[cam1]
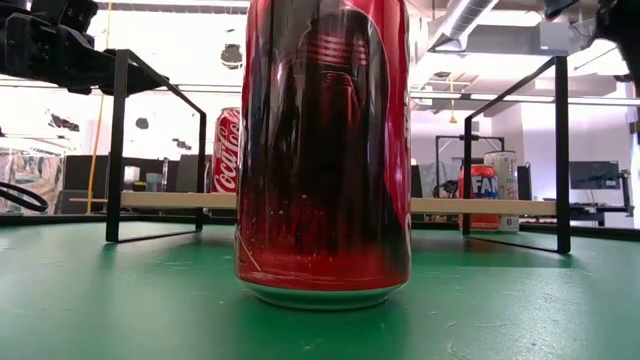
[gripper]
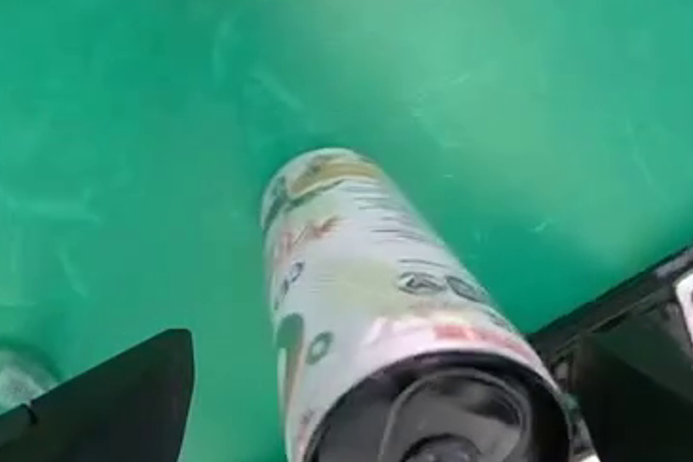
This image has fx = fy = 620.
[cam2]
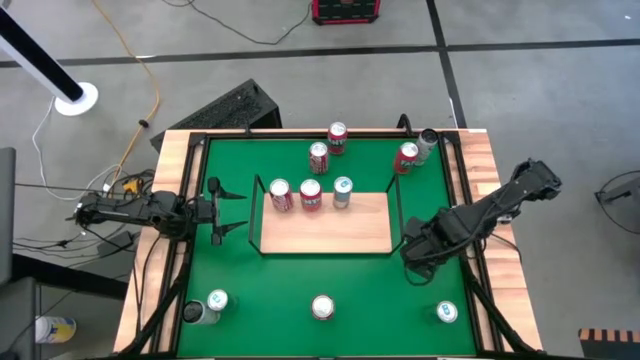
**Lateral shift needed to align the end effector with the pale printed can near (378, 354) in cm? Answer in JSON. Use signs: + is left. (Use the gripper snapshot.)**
{"left_cm": 0.2}

